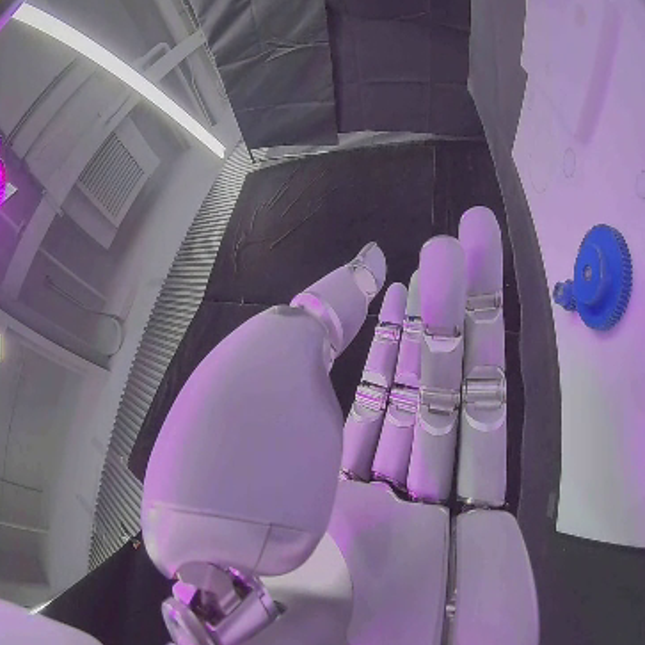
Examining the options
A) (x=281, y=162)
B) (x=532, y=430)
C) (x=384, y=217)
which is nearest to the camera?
(x=532, y=430)

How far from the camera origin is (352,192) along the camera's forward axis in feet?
3.42

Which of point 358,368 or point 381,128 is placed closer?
point 358,368

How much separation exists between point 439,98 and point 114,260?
2.26 m

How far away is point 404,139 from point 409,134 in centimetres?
4.2

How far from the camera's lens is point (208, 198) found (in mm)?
1617

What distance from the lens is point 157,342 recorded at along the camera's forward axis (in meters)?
1.17

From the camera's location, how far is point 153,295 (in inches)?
52.91

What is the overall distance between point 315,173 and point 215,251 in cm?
65.0

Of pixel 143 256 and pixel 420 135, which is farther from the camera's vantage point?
pixel 143 256

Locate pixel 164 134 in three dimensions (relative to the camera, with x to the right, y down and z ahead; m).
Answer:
(-1.518, -1.480, 1.805)

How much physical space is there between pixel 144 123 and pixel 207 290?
169.5 centimetres

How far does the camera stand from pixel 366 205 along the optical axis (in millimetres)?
980

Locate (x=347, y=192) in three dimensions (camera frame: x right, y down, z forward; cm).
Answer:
(11.4, -47.9, 105.8)

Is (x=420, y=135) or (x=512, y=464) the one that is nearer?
(x=512, y=464)

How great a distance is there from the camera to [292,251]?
103.8cm

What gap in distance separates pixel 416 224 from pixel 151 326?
4.801 feet

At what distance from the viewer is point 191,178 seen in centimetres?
185.3

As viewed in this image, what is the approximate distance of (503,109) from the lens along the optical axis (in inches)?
10.06

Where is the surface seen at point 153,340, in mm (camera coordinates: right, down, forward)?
(-963, 70, 1187)

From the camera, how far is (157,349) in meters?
1.14

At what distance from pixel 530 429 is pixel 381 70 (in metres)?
1.20

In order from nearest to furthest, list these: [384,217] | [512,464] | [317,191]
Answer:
1. [512,464]
2. [384,217]
3. [317,191]
